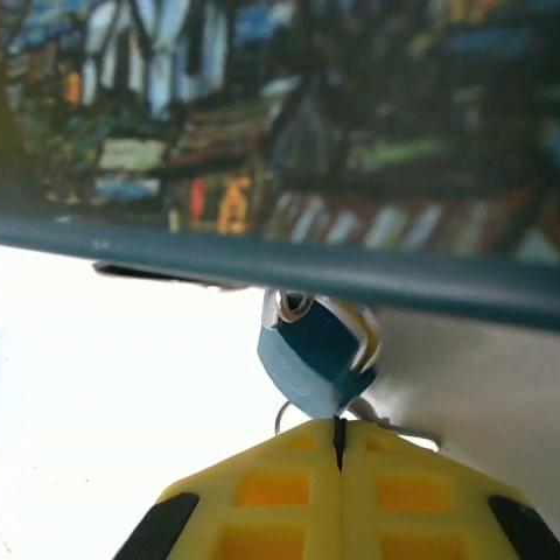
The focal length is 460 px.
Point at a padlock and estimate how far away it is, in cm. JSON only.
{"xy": [313, 358], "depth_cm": 9.2}
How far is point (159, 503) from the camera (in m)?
0.062
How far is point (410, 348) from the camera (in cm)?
10.3
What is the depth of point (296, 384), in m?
0.097
